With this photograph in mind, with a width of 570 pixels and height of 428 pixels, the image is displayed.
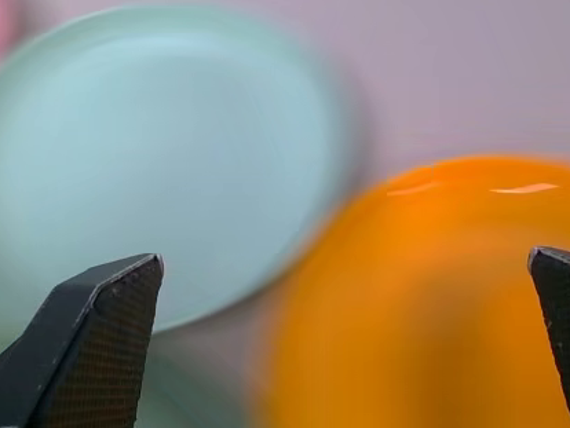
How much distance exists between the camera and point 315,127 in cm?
26.1

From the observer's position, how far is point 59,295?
2.98 inches

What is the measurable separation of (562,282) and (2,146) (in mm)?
263

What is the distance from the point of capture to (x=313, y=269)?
0.220 m

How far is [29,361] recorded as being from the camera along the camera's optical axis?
6.3 cm

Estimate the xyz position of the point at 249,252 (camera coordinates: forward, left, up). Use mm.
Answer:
(229, 15, -16)

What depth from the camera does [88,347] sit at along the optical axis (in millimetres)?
69

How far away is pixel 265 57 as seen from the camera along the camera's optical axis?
0.291m

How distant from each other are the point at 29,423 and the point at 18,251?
0.209 meters

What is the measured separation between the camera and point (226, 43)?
0.987ft

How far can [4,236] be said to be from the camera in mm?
248

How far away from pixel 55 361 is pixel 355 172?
0.201 meters

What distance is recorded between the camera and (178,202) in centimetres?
25.2

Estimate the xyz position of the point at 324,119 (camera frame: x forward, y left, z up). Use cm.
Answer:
(26.1, -1.9, 4.5)

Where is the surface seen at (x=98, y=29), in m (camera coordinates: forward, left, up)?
(0.302, 0.103, 0.102)
